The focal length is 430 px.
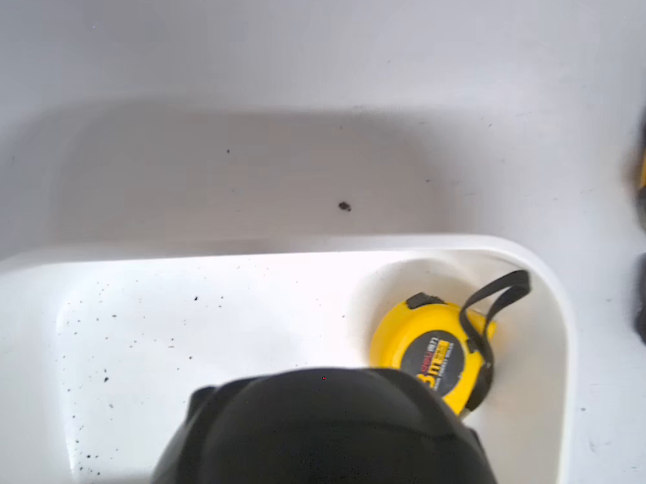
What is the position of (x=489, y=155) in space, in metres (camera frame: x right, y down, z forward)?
(0.088, -0.042, 0.235)

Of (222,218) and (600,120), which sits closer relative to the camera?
(222,218)

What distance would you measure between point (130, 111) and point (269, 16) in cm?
7.7

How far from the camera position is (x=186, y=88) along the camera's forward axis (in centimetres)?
21.1

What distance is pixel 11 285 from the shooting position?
154 millimetres

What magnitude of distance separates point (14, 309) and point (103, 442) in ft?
0.28

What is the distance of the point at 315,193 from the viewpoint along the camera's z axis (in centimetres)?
22.4

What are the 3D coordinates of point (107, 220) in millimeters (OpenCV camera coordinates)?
(-104, -9, 211)

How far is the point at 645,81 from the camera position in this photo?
0.24 m

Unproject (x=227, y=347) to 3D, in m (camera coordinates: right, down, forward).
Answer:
(-0.050, 0.052, 0.223)

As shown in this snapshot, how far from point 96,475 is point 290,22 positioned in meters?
0.23

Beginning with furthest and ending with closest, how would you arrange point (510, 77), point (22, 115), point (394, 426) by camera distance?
point (510, 77)
point (22, 115)
point (394, 426)

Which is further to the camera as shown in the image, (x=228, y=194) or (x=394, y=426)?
(x=228, y=194)

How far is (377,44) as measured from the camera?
0.728 ft

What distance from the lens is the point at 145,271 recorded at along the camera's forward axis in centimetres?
21.3

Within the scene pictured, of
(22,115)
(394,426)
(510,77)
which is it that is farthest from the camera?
(510,77)

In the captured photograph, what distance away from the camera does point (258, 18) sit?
8.39 inches

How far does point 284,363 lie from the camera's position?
228 millimetres

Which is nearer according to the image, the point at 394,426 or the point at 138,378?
the point at 394,426

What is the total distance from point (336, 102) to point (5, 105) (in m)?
0.15

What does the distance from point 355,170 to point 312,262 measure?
4.9 centimetres

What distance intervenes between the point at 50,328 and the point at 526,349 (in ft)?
0.74

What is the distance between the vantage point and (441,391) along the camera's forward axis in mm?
214
